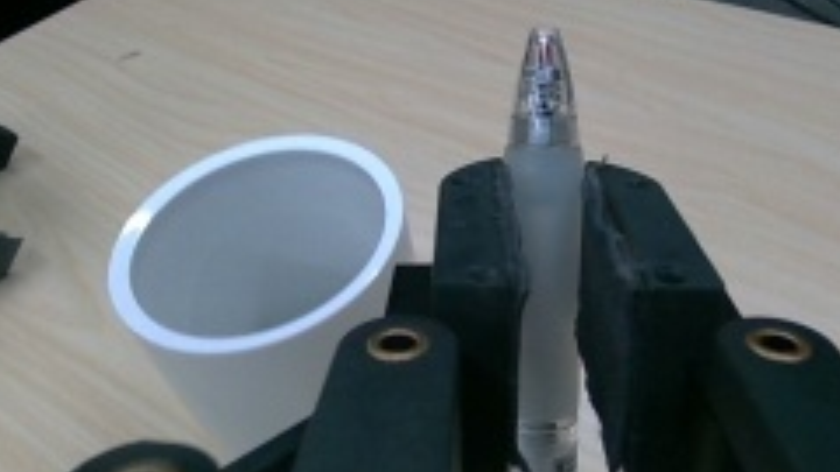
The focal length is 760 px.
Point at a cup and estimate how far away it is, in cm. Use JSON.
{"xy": [260, 281], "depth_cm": 27.2}
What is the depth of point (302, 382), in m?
0.202
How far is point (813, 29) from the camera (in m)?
0.436
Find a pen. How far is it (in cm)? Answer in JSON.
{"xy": [544, 246], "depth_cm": 9.3}
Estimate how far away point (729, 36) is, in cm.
43.9
